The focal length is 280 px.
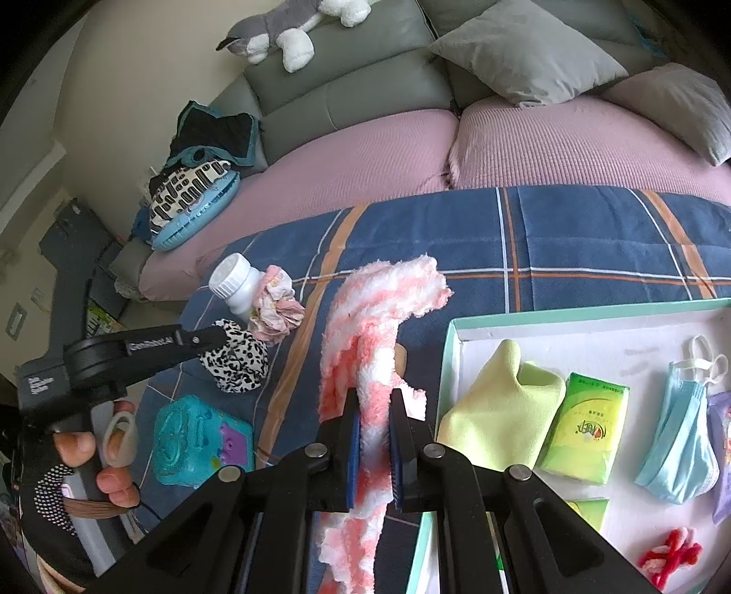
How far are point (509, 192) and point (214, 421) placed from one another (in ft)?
1.33

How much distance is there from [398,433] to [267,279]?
0.720ft

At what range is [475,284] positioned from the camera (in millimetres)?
241

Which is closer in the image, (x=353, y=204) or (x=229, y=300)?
(x=229, y=300)

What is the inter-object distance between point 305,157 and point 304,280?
1.921ft

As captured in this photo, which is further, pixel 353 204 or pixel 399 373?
pixel 353 204

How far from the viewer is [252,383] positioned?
0.24m

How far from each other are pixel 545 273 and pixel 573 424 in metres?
0.14

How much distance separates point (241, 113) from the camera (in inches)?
35.93

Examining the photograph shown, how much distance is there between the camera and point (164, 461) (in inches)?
6.80

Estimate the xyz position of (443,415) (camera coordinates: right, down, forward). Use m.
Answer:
(0.047, 0.060, 0.170)

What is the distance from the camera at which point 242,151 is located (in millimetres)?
908

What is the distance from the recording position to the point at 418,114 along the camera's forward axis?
0.64m

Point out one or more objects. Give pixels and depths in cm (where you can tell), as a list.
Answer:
- blue plaid blanket [571, 232]: 21.9 cm
- yellow-green cloth [498, 402]: 13.0 cm
- light-blue face mask [686, 434]
- teal plastic case [200, 443]: 18.2 cm
- shallow tray [590, 312]: 15.4 cm
- green tissue pack [590, 425]: 12.0 cm

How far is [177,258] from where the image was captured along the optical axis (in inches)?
33.29

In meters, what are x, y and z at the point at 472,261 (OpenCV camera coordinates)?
(0.099, -0.059, 0.255)

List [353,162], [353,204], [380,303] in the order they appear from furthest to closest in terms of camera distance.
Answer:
[353,162] > [353,204] > [380,303]

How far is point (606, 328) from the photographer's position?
15.8cm
